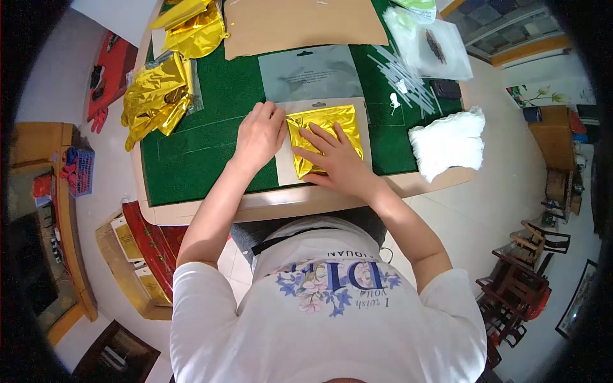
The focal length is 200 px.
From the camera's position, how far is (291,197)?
15.07 inches

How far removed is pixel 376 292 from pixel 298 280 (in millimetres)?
106

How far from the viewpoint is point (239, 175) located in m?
0.295

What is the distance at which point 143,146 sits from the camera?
0.346 meters

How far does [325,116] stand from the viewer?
0.361 m

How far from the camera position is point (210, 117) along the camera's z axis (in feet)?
1.159

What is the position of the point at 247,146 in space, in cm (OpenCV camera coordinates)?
(-9.6, -6.8, 29.2)

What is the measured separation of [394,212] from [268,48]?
41.4 cm

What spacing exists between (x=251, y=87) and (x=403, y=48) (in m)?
0.379

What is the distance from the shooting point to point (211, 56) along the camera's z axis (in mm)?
330

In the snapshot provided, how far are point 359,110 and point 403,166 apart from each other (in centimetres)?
15.6

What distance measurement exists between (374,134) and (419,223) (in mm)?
204

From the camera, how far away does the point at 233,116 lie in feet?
1.169

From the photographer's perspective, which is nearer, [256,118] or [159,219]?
[256,118]

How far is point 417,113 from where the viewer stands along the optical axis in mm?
383

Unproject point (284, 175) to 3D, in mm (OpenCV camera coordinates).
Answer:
(-46, -26, 378)

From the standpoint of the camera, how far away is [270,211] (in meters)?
0.458

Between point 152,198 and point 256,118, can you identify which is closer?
point 256,118

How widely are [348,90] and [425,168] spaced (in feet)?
0.749

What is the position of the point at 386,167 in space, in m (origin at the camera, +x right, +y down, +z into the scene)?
(0.167, -0.047, 0.396)
